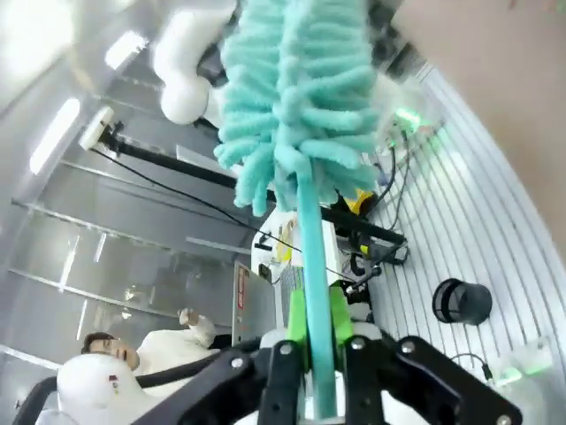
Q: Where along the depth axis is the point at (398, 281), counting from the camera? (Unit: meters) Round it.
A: About 0.72 m
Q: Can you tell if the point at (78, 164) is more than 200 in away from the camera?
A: Nope
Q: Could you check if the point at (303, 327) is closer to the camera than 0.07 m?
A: Nope
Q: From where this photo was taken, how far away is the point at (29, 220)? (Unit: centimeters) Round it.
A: About 244 cm
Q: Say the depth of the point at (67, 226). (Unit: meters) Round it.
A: About 2.60 m
